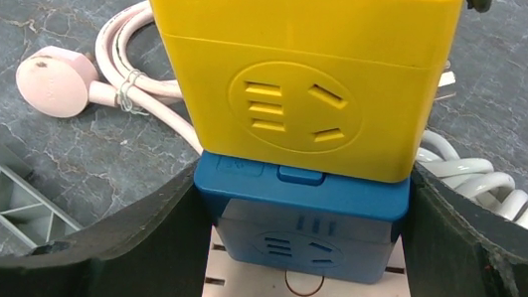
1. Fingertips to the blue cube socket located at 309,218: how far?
Roughly 3.4 cm.
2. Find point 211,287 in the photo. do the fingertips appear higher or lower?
Higher.
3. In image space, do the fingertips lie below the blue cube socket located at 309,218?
No.
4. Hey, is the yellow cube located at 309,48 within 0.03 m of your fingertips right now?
No
